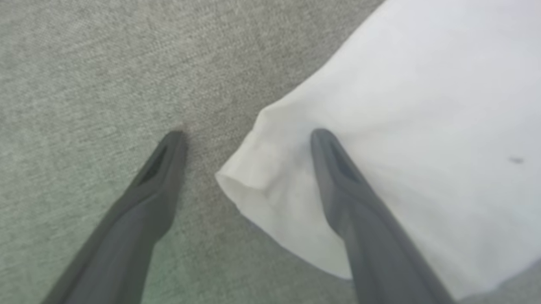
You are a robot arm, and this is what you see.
what depth is pixel (x=28, y=181) at
[centimeters] Number only.

9.8

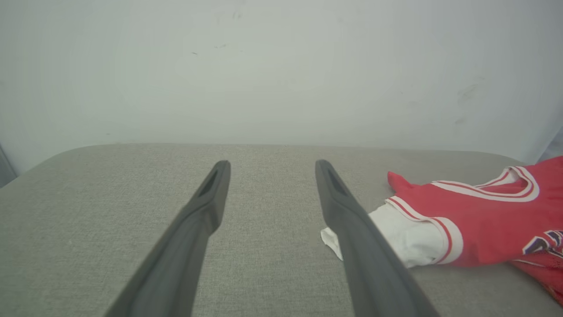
what depth is pixel (x=367, y=60) at
[centimeters] Number only.

58.4

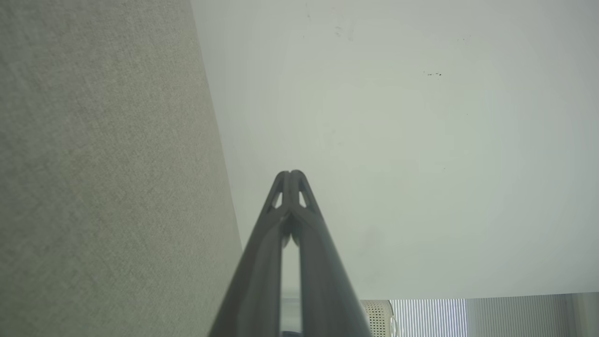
what depth is pixel (x=509, y=212) at
[centimeters] Number only.

72.3

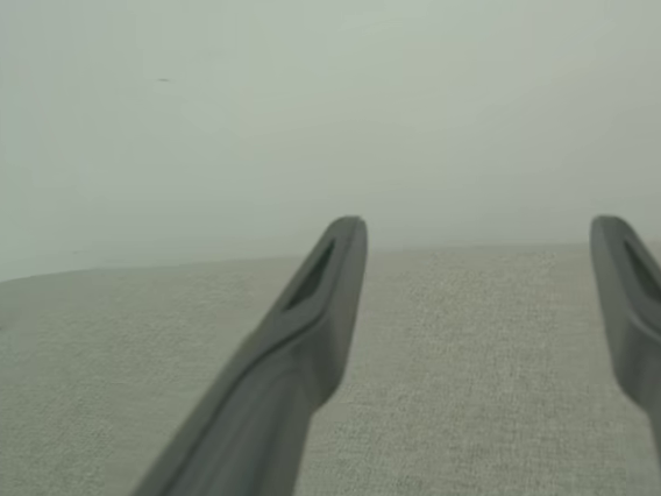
what depth is pixel (x=432, y=366) at
[centimeters] Number only.

33.8

